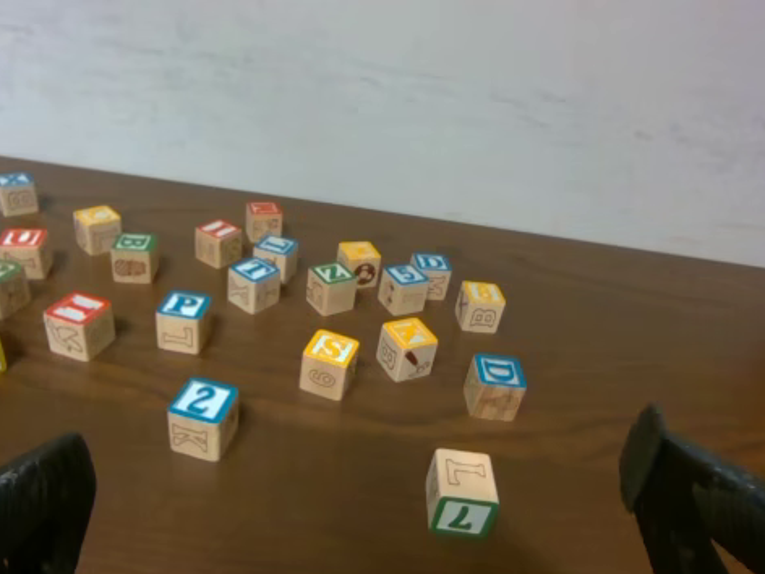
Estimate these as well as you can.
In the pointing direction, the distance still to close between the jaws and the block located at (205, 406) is 15.9 cm.
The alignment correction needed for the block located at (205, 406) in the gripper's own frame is 8.1 cm to the left and 10.4 cm down.
